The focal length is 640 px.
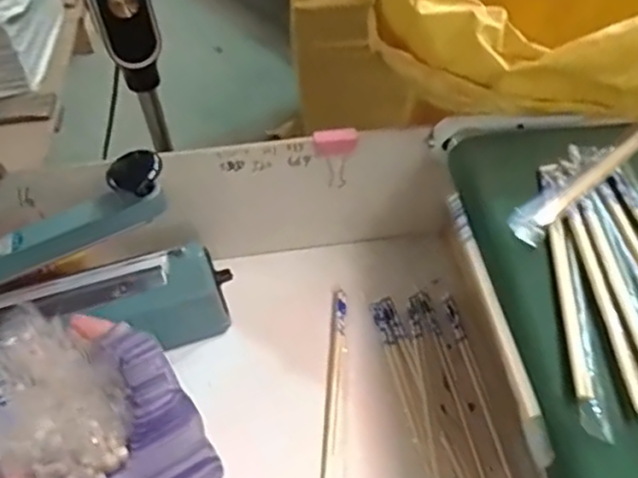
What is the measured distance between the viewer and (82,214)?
0.537 metres

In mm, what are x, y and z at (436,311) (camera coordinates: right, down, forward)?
(119, 75, 638)

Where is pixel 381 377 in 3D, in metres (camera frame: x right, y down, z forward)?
(0.060, 0.133, 0.596)

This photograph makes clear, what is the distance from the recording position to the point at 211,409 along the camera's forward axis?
583 mm

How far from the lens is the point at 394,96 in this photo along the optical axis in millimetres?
1450

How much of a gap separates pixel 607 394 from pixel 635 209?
0.607 ft

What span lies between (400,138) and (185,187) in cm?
21.7

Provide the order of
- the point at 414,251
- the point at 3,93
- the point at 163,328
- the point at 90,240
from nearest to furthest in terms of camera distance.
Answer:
the point at 90,240 → the point at 163,328 → the point at 414,251 → the point at 3,93

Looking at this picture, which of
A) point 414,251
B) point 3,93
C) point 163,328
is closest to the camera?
point 163,328

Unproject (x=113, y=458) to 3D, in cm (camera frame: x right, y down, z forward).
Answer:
(-10.1, 10.9, 31.3)

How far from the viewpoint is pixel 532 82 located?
59.1 centimetres

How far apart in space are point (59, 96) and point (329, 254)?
41.37 inches

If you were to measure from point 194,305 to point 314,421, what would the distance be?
15.7cm

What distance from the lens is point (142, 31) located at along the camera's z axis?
734 mm

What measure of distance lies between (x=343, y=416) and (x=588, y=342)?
236 millimetres

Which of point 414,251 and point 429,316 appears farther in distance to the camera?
point 414,251

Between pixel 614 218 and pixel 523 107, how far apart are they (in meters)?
0.152

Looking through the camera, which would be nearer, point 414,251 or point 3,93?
point 414,251

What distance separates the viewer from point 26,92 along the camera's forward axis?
1.489m

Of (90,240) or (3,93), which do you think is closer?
(90,240)

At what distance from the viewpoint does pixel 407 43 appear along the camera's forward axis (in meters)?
0.626

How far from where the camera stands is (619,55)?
527 mm

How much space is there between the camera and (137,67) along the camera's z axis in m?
0.779
